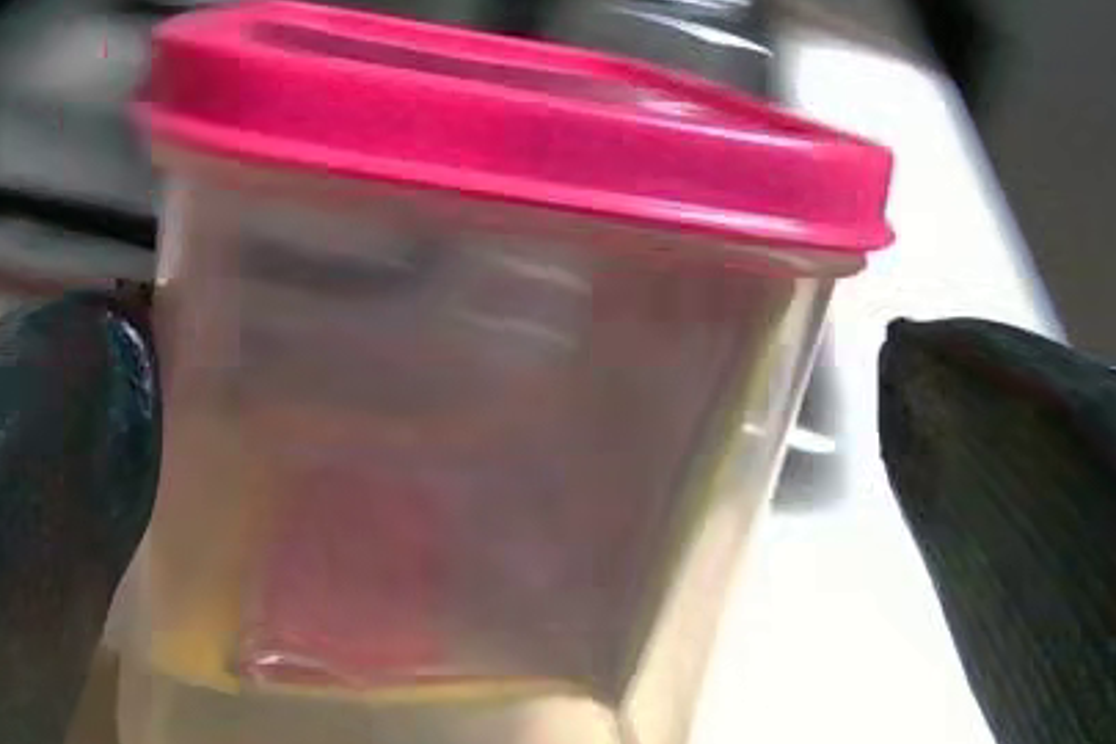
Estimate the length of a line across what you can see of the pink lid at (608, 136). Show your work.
True span ≈ 6.0 cm
Endpoints: (153, 63), (891, 182)
Span in the image = √((891 − 153)² + (182 − 63)²) = 748 px
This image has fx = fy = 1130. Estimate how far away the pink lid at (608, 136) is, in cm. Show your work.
Distance from the camera = focal length × true span ÷ span in the image = 1130 × 6.0 ÷ 748 = 9.1 cm
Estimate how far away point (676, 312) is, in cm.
9.2
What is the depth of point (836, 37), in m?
0.394
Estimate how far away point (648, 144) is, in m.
0.086
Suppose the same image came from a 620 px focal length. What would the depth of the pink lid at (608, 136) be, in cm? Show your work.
Distance from the camera = focal length × true span ÷ span in the image = 620 × 6.0 ÷ 748 = 5.0 cm
